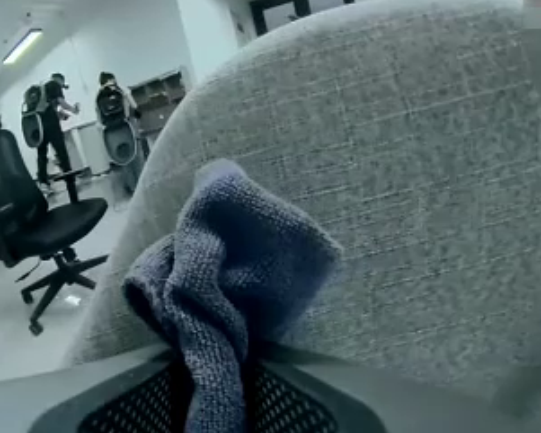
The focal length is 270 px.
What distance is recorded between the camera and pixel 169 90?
2.715 metres

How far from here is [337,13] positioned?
10.6 centimetres

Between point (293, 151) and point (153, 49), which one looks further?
point (153, 49)

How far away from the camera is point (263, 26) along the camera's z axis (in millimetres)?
4318

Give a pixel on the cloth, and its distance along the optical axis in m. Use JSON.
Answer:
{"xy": [225, 282], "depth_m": 0.083}

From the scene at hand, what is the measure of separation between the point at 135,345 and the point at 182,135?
0.094 m

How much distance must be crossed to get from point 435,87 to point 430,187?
0.041m

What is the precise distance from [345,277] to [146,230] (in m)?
0.090

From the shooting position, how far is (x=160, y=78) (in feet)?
8.718

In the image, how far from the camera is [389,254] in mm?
119

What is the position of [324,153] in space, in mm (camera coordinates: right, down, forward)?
(22, -26, 112)

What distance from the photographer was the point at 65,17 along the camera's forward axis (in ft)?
8.617

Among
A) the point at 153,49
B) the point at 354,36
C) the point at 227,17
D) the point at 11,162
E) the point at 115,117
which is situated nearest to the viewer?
the point at 354,36

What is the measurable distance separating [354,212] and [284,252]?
0.043 meters

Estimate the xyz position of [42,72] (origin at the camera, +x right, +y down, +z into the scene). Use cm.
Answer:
(-357.3, -237.1, 309.0)

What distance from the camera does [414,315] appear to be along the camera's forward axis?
124mm

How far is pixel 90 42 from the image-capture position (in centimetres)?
273.5

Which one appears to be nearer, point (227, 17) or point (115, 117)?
point (115, 117)
